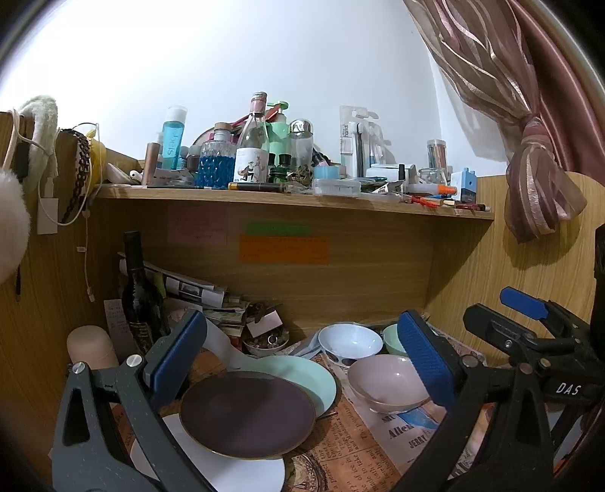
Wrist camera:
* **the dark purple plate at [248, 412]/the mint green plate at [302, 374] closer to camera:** the dark purple plate
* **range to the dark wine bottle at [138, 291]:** 0.276 metres
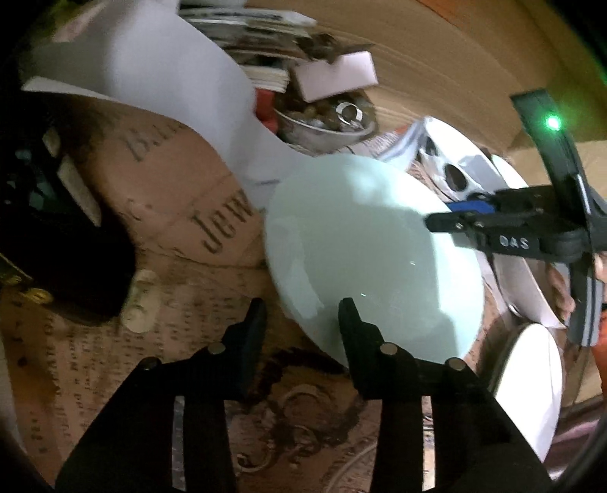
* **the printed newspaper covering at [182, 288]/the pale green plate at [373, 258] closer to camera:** the printed newspaper covering
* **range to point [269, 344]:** 0.114 metres
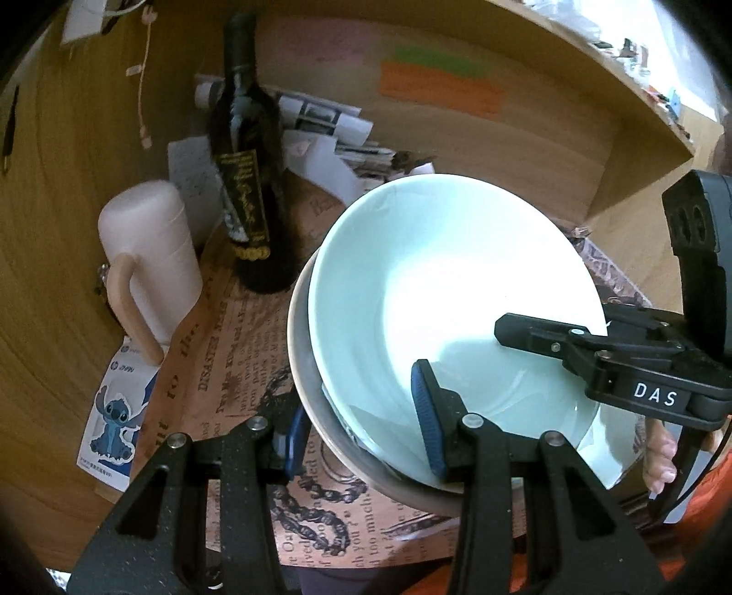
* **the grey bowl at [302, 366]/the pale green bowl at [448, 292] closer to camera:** the grey bowl
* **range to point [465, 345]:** 0.149 metres
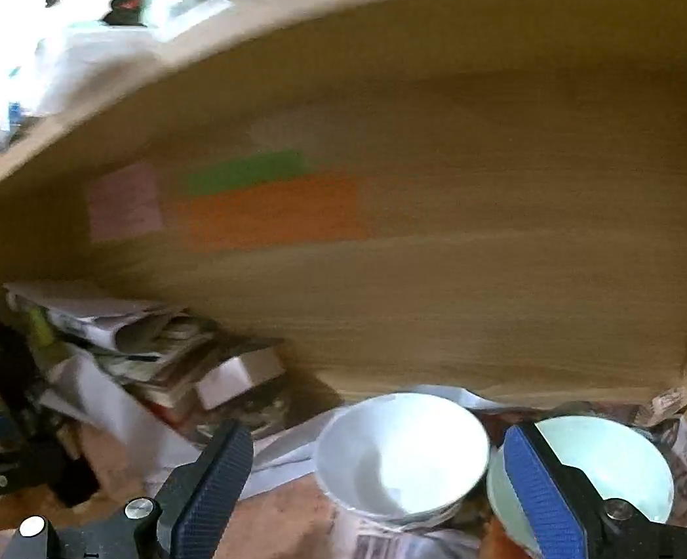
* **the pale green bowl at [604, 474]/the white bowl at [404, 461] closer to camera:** the pale green bowl
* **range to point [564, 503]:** 0.065 metres
